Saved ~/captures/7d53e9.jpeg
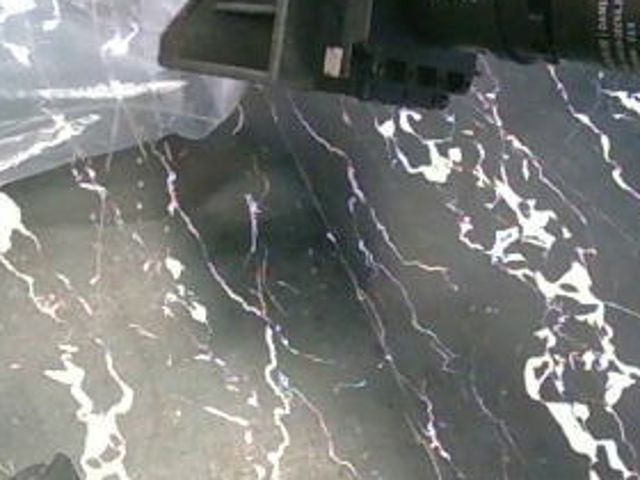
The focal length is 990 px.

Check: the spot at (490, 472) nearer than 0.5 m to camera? Yes.
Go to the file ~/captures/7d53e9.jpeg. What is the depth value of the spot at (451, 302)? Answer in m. Approximately 0.431 m.
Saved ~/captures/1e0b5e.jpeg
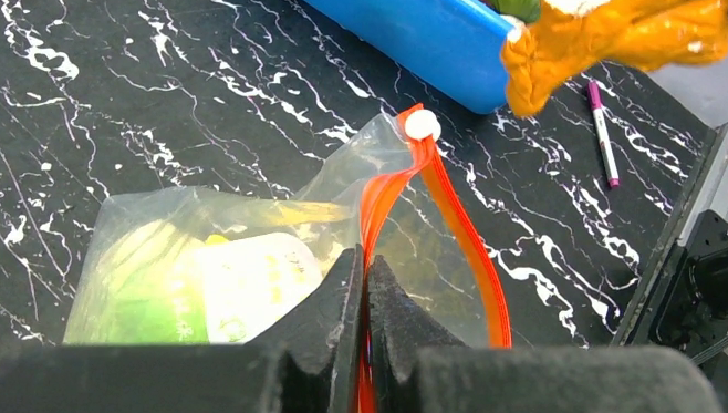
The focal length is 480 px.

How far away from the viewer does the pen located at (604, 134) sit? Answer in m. Approximately 0.541 m.
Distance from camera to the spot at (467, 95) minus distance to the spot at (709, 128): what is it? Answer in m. Approximately -0.142 m.
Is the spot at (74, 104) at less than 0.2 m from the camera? No.
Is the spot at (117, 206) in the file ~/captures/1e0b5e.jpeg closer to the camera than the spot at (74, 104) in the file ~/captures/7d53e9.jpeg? Yes.
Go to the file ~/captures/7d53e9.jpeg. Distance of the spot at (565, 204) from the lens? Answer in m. Approximately 0.471 m.
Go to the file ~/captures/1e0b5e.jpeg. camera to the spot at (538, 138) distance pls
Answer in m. Approximately 0.518 m.
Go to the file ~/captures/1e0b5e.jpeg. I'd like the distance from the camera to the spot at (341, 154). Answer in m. Approximately 0.430 m.
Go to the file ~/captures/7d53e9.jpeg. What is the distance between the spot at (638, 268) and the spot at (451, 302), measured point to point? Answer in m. Approximately 0.100 m.
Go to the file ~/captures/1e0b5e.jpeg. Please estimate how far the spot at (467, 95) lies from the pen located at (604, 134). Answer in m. Approximately 0.185 m.
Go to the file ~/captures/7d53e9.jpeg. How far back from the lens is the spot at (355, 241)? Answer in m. Approximately 0.434 m.
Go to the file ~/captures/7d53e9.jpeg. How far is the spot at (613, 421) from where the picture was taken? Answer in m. Approximately 0.421 m.
